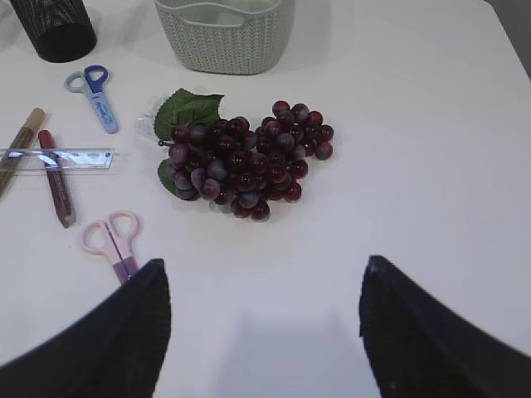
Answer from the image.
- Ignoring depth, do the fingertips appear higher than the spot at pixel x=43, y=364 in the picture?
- yes
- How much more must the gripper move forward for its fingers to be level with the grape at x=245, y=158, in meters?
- roughly 0.228 m
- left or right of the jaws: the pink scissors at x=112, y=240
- left
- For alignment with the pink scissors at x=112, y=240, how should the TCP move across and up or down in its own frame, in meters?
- 0.133 m to the left and 0.128 m down
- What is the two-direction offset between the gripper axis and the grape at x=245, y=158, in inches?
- 0.4 in to the left and 2.1 in down
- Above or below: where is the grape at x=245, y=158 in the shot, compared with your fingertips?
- above
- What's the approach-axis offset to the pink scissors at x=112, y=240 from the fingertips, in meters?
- roughly 0.220 m
